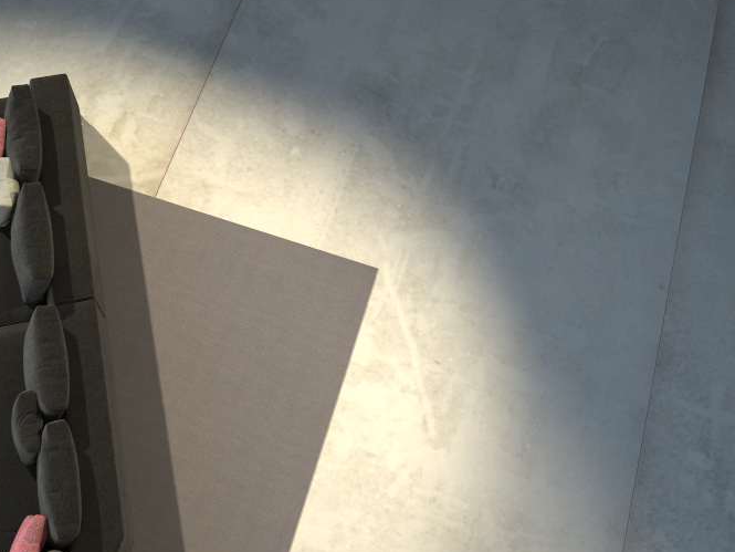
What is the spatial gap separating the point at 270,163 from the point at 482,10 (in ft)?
6.72

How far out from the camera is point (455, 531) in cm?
596

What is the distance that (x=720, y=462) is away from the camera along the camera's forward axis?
6231 mm

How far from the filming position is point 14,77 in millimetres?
6676

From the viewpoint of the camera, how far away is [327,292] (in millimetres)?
6357

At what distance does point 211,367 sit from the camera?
6.13 meters

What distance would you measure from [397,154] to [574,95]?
1410mm

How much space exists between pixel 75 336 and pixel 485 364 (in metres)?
2.54

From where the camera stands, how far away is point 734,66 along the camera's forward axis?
721cm

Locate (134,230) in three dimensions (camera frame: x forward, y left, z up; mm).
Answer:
(6376, 1538, 301)

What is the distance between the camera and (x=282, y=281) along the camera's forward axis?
20.8 feet

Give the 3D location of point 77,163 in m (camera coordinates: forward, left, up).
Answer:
(5.92, 1.79, 0.70)

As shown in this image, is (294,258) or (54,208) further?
(294,258)

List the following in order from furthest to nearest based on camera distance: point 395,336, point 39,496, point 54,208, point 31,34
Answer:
point 31,34
point 395,336
point 54,208
point 39,496

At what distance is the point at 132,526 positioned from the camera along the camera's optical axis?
5.61 meters

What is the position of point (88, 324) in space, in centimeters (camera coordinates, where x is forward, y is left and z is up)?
(559, 159, -27)

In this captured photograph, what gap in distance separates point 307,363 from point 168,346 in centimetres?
88

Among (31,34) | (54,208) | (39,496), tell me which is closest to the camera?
(39,496)

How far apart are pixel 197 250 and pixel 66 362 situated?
1.30 meters

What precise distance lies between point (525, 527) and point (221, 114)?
132 inches

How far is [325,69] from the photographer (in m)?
6.91

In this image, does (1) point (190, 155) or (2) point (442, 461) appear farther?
(1) point (190, 155)

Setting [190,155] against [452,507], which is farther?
[190,155]
